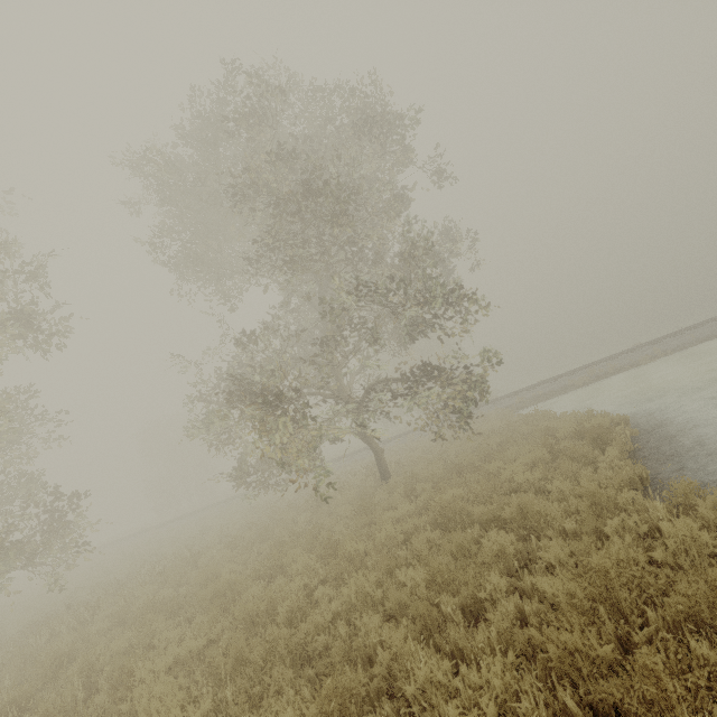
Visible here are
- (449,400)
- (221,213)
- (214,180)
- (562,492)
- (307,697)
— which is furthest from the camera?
(221,213)

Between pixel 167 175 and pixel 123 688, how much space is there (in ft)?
41.7

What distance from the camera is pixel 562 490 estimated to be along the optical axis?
21.5ft

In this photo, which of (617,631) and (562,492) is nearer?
(617,631)

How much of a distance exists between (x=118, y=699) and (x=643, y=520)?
787cm

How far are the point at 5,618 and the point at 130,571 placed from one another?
5.26 m

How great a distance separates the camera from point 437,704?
316 cm

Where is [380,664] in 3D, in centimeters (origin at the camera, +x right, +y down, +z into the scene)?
(25, 351, 411)

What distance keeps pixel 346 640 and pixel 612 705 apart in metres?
3.12

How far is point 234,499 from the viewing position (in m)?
29.2

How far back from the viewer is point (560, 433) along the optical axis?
10141mm

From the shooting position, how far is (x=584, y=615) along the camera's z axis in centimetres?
362

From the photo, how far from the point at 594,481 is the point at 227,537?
1398cm

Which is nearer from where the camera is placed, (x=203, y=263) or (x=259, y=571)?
(x=259, y=571)

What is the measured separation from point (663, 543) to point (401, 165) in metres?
13.5

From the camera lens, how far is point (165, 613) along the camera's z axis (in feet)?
27.2

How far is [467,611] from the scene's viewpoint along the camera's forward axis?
4574 mm

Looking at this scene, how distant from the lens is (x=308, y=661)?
4883mm

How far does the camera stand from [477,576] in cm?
477

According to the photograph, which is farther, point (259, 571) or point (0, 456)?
point (0, 456)

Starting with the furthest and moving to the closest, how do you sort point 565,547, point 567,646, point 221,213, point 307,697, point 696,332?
point 696,332, point 221,213, point 565,547, point 307,697, point 567,646

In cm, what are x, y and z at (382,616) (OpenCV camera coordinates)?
(34, 368, 511)

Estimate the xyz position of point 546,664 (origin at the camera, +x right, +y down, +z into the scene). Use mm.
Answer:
(1601, 2614, 3059)
